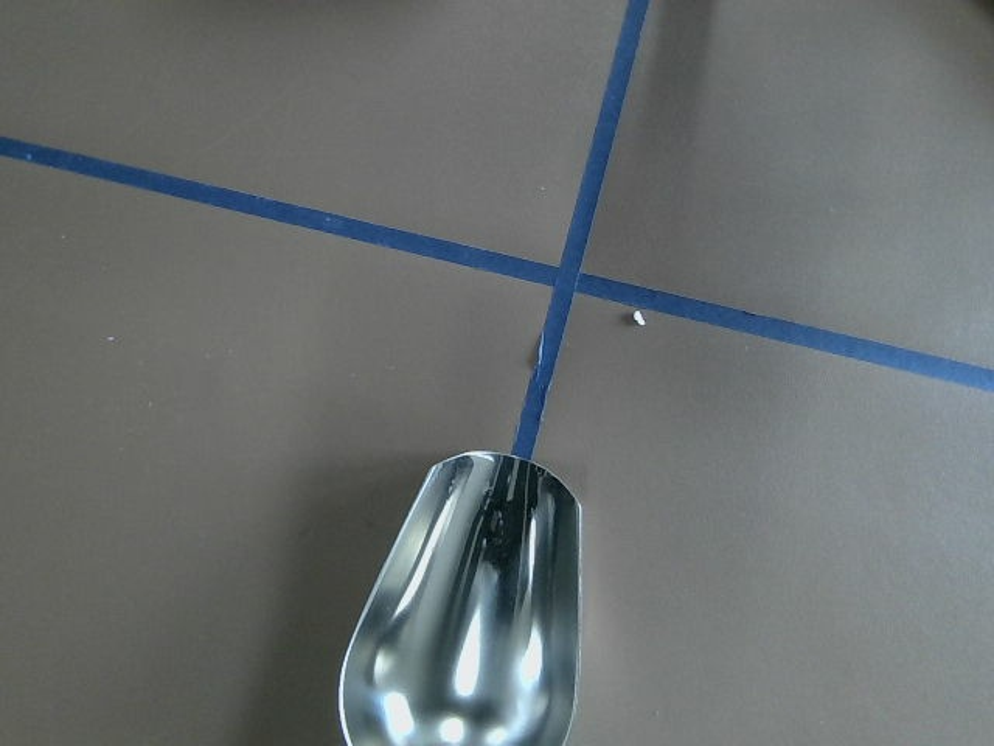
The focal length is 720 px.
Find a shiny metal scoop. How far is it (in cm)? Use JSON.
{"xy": [463, 648], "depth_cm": 31.1}
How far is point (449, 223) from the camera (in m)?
0.356
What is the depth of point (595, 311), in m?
0.347
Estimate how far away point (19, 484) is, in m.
0.357
